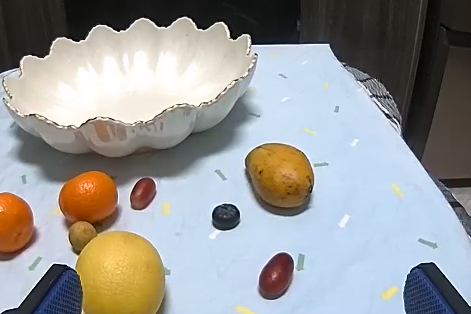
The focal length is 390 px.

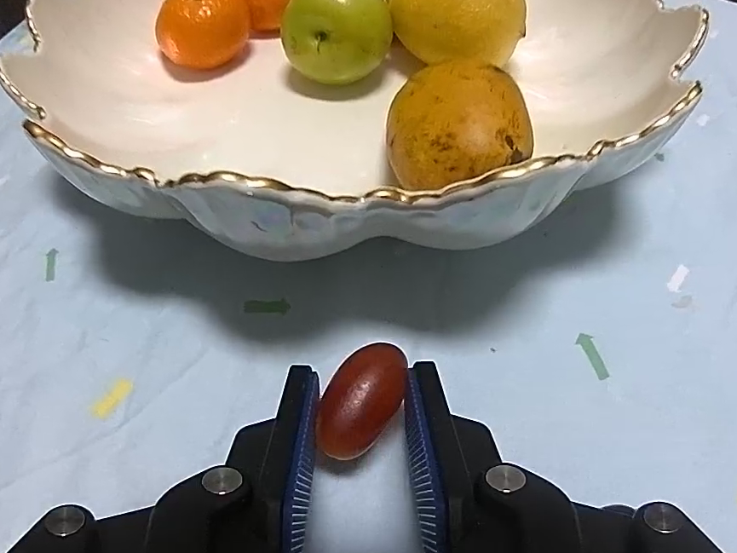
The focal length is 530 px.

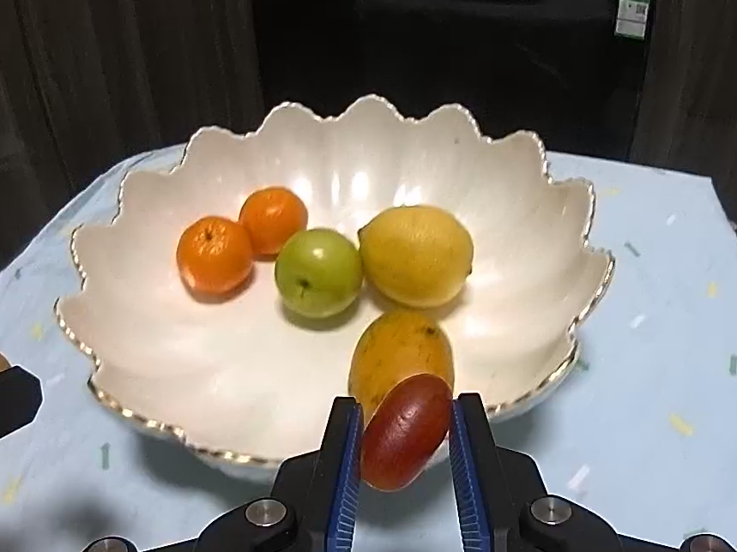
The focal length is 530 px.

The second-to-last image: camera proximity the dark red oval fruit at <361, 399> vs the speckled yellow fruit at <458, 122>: The dark red oval fruit.
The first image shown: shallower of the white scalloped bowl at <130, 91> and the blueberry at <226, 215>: The blueberry.
